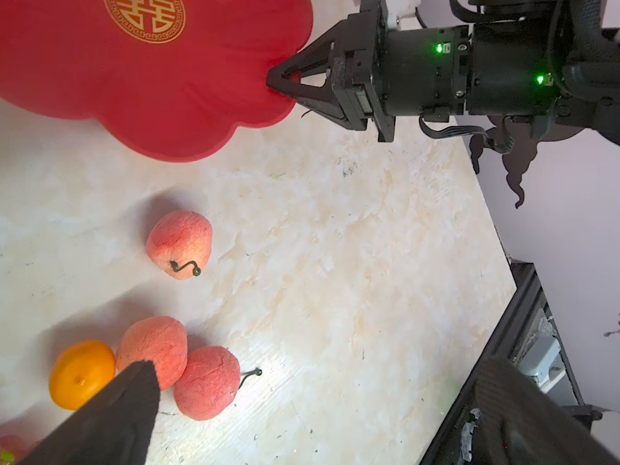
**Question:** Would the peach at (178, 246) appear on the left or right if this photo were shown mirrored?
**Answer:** right

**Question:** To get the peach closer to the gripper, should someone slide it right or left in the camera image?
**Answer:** right

